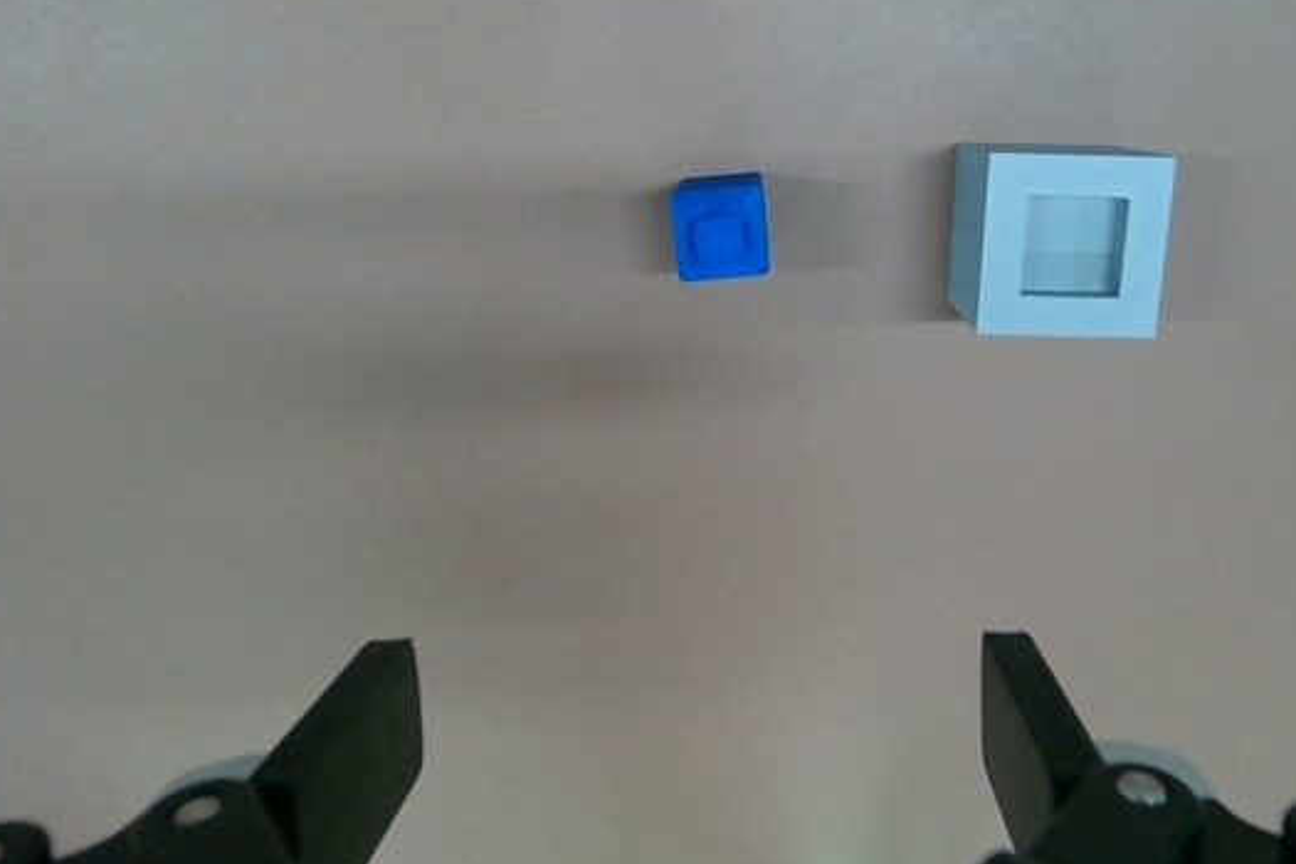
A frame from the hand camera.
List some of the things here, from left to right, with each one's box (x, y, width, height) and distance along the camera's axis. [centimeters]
1. blue cube: [671, 173, 99, 108], 46.5 cm
2. light blue square block: [948, 143, 227, 195], 47.6 cm

